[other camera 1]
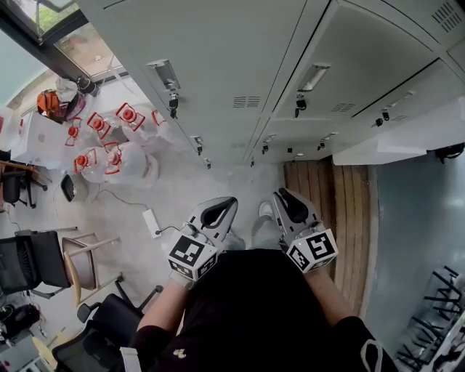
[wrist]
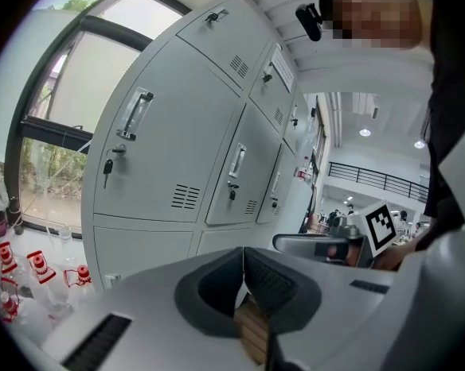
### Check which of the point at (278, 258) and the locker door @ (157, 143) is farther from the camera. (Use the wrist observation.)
the locker door @ (157, 143)

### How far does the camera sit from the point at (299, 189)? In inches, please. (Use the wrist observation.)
31.5 inches

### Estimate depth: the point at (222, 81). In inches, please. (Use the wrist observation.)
11.4 inches

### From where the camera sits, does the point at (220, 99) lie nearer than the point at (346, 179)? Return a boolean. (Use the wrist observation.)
true

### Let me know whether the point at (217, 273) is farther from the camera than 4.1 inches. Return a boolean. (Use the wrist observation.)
false

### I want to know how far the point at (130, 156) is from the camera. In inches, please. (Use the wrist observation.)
8.1 inches

